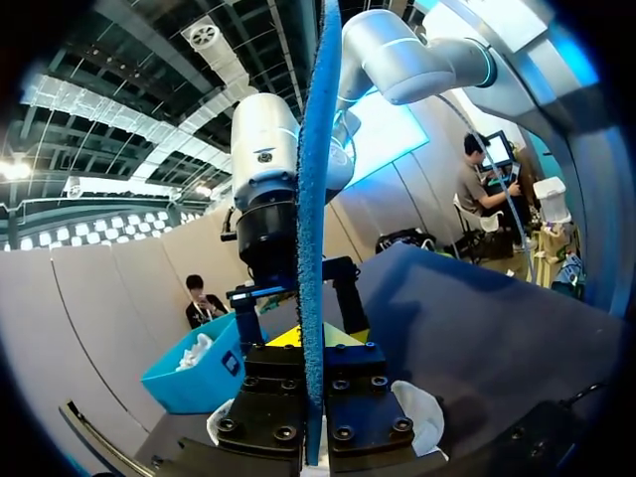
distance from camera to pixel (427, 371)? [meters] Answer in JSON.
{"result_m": 0.24}
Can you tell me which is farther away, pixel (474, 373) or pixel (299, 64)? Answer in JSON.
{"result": "pixel (299, 64)"}
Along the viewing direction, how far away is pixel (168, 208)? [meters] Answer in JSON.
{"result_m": 5.69}
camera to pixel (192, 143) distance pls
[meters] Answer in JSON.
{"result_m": 4.07}
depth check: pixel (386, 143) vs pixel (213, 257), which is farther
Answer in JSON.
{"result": "pixel (213, 257)"}
